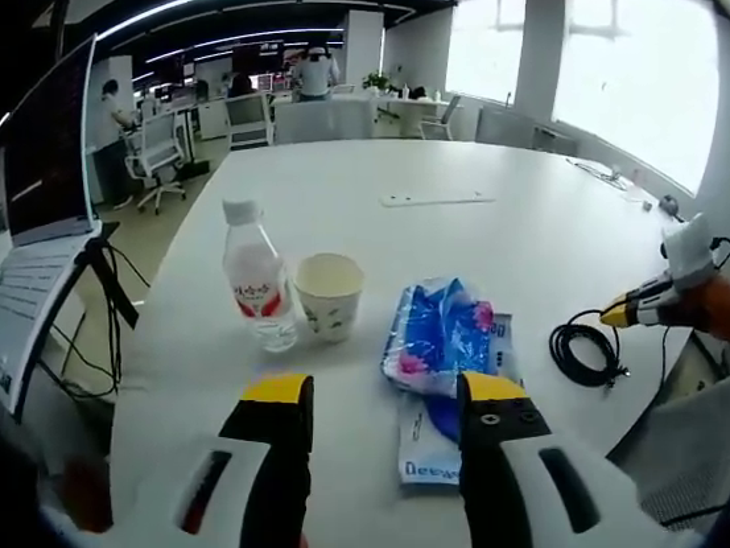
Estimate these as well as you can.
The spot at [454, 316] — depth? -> approx. 0.296 metres
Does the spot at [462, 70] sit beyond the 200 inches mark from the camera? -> no
